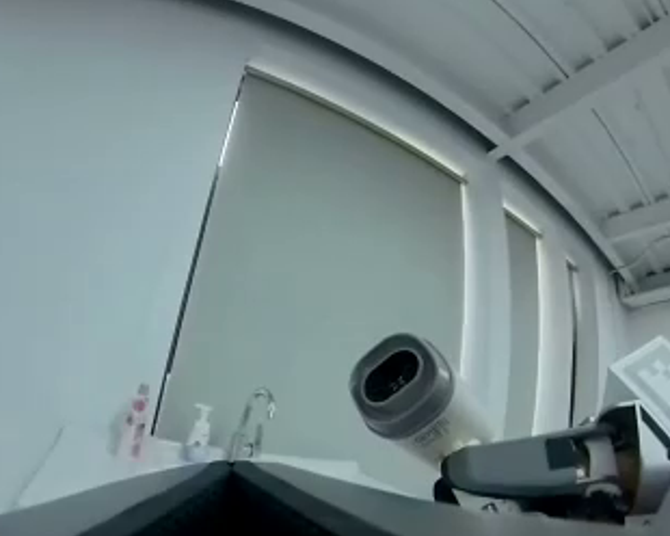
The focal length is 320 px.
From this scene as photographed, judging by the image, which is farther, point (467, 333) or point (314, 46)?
point (467, 333)

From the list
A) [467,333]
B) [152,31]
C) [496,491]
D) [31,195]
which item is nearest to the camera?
[496,491]

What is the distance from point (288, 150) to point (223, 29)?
0.684m

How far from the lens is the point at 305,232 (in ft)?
4.680

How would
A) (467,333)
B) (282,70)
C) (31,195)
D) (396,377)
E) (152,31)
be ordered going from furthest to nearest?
(467,333) → (282,70) → (152,31) → (31,195) → (396,377)

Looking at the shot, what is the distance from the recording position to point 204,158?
110.5cm

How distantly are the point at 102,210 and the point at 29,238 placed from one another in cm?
25.3

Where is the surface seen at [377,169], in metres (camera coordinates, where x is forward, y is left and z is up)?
(1.803, -0.236, 0.525)

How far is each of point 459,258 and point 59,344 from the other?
2.033 m

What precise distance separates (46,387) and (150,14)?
1644 mm

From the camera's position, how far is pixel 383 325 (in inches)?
60.90

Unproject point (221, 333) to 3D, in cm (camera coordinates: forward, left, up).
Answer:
(110.5, 40.1, -23.7)

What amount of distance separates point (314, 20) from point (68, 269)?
155.6cm

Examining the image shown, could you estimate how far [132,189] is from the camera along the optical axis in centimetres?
93.0

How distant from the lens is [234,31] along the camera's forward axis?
4.536 feet

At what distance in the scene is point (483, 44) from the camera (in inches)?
66.64

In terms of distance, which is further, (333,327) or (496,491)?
(333,327)

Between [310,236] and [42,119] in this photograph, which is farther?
[310,236]

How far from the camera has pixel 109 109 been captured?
3.124 ft

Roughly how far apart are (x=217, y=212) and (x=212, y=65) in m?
0.672

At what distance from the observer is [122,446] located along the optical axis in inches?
24.90

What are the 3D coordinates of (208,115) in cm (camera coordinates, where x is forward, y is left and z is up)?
(116.8, 45.9, 61.4)

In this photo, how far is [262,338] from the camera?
3.899ft
